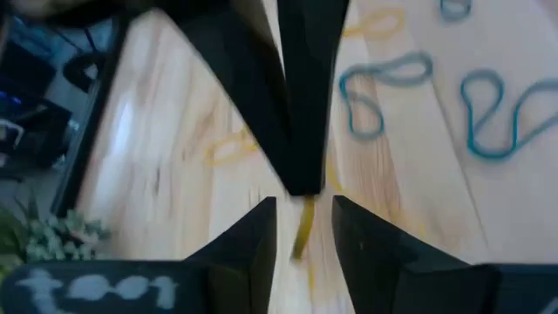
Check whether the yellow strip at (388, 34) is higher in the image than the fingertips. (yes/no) Yes.
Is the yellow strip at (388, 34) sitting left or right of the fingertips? The yellow strip at (388, 34)? right.
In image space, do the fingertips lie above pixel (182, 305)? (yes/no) Yes.
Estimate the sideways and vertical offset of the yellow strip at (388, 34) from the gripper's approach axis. Go 9.5cm to the right and 7.7cm up.
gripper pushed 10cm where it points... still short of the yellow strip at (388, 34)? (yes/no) yes
